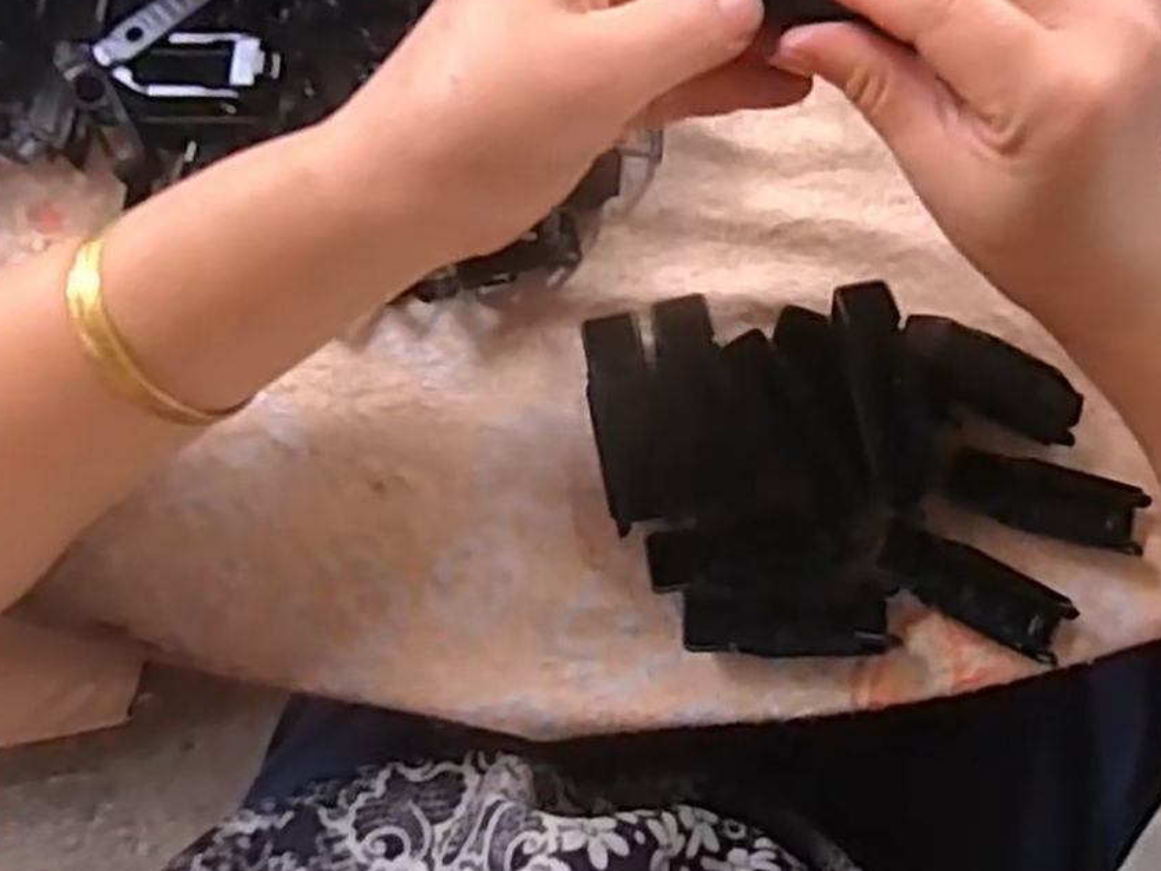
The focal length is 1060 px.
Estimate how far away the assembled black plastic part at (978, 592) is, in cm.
33.9
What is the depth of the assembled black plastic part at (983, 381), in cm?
34.3
